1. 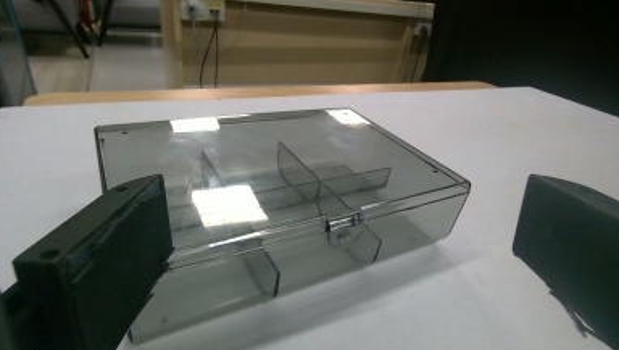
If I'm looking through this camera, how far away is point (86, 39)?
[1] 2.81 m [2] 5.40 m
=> [1]
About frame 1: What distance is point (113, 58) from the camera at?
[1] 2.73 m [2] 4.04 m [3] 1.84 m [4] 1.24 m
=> [1]
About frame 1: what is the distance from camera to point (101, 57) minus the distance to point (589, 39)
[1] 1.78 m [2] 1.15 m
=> [1]
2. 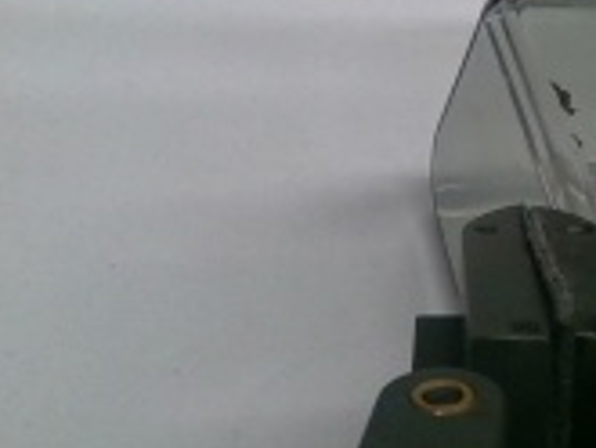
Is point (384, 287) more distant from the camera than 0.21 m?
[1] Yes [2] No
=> [2]
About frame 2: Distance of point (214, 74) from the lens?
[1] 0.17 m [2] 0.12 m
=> [1]
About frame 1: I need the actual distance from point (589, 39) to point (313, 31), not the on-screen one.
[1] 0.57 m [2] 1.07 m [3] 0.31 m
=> [2]
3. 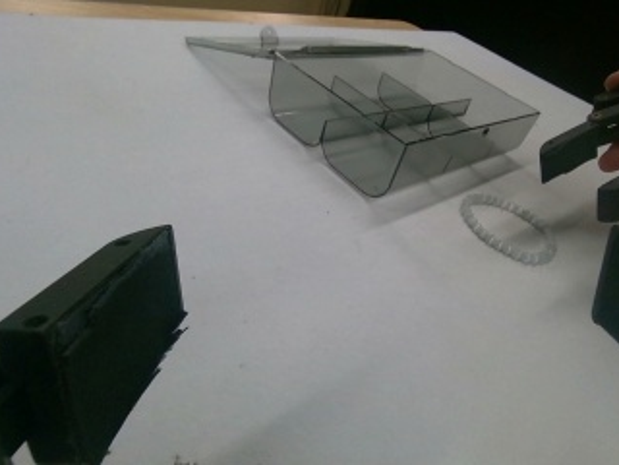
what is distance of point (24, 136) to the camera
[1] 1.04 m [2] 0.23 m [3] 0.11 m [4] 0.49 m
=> [2]
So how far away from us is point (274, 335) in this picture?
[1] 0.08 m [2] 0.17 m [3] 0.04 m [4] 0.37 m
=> [2]
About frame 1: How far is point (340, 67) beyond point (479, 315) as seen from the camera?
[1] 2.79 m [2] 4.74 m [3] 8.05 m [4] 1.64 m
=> [4]
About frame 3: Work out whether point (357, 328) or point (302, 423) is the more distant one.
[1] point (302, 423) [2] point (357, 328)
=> [2]
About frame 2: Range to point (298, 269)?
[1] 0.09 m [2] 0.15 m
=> [2]
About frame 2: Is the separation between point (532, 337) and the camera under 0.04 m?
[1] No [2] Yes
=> [1]
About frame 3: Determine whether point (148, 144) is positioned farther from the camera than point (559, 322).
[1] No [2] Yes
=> [2]
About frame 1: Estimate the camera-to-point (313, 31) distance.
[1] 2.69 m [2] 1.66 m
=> [2]
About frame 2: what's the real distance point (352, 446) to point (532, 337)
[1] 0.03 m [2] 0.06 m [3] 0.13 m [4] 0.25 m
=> [2]
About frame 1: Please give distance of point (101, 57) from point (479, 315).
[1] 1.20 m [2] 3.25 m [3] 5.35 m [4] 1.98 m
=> [2]
